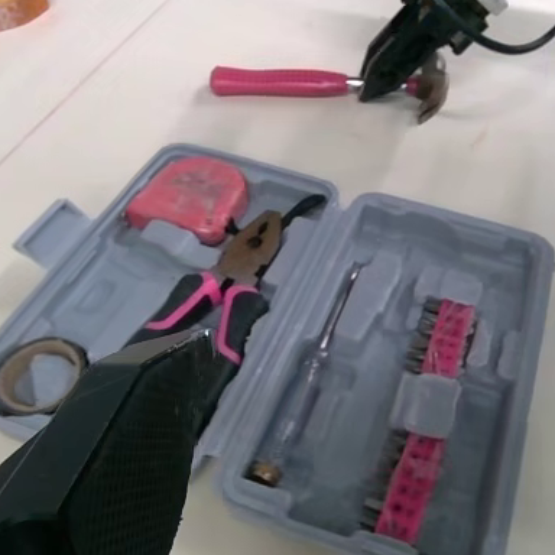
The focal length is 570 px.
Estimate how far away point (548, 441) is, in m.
0.268
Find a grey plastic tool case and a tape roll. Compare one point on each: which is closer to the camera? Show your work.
Grey plastic tool case: pixel (114, 270), depth ≈ 30.1 cm
Tape roll: pixel (18, 363), depth ≈ 26.5 cm
Comparison: 26.5 < 30.1
Closer to the camera: tape roll
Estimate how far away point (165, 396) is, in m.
0.078
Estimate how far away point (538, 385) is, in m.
0.285
